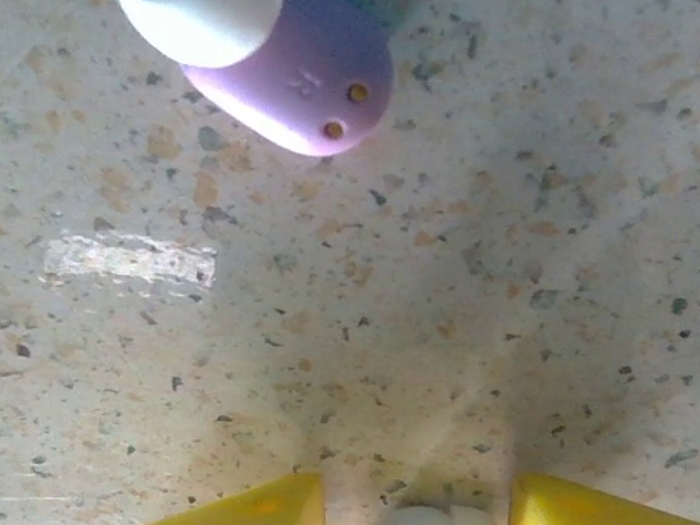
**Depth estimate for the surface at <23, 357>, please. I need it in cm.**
9.0

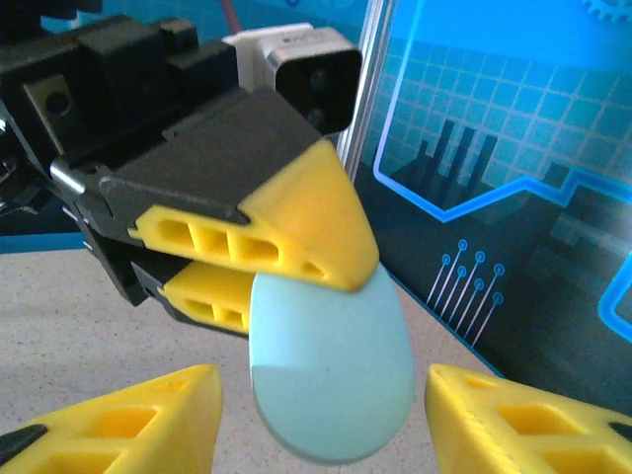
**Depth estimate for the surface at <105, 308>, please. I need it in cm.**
51.7

